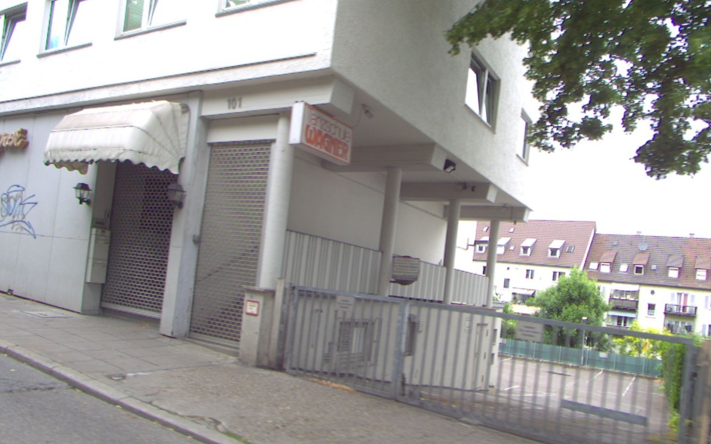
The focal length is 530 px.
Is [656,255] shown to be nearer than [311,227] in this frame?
No

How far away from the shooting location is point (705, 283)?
55408mm

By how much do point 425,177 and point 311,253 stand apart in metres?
5.55

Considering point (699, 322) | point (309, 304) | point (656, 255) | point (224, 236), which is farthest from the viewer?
point (656, 255)

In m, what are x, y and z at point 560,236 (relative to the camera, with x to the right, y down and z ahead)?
(26.01, 1.80, 66.69)

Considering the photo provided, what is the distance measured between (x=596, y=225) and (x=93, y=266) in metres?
66.8

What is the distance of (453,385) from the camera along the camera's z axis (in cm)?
1400

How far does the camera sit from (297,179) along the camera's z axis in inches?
445

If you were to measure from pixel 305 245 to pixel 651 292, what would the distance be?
198ft

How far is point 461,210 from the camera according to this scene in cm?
1726

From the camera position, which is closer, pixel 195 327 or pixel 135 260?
pixel 195 327

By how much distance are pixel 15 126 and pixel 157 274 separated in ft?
15.2

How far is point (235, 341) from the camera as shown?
8.45 m

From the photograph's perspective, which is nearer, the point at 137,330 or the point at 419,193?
the point at 137,330

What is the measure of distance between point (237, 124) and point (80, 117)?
291 centimetres

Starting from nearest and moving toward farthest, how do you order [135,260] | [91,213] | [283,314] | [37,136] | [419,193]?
1. [283,314]
2. [91,213]
3. [135,260]
4. [37,136]
5. [419,193]

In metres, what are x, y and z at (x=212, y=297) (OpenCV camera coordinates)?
(-2.48, 1.27, 9.29)

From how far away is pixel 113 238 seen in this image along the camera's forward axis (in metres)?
10.8

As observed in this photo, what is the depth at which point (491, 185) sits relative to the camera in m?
13.3

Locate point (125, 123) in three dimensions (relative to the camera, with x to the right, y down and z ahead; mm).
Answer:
(-3574, -1452, 8613)

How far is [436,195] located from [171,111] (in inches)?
288

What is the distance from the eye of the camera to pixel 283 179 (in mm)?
8195

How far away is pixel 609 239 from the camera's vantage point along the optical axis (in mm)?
65662
